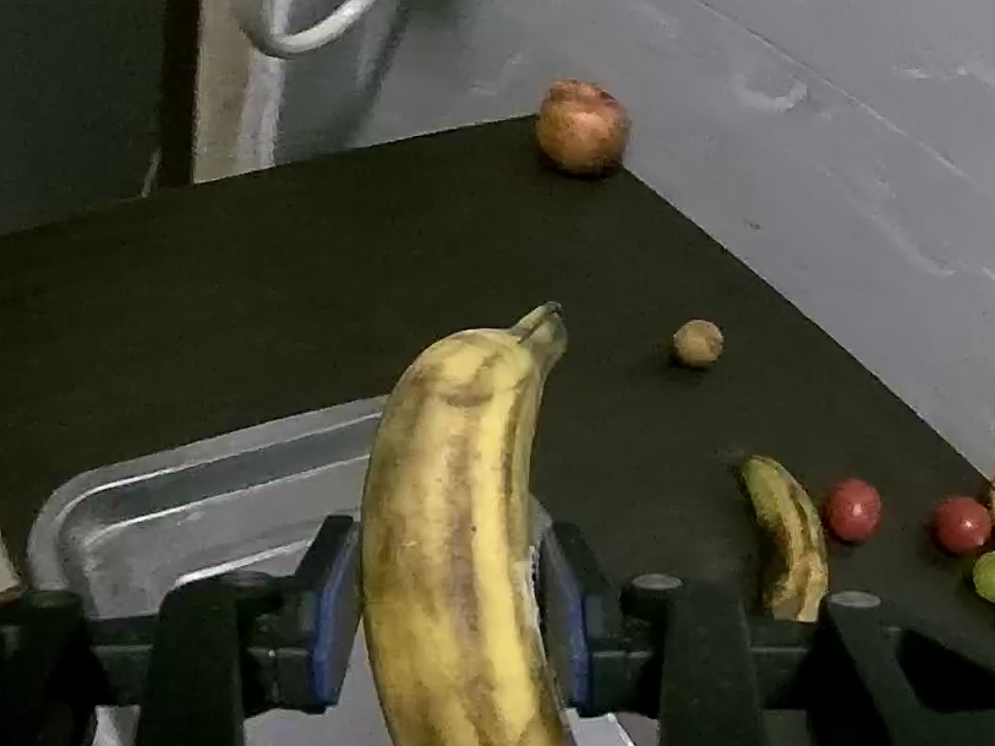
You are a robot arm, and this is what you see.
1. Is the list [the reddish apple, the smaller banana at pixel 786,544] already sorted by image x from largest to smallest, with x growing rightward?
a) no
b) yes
a
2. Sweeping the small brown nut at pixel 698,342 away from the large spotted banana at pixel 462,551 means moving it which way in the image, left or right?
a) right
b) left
a
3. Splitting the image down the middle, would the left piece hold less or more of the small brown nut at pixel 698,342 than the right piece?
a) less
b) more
a
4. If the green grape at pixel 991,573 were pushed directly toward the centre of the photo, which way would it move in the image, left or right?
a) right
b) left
b
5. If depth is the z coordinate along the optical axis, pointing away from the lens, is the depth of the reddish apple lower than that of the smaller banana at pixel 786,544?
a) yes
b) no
b
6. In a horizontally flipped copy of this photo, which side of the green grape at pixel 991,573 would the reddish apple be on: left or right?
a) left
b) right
b
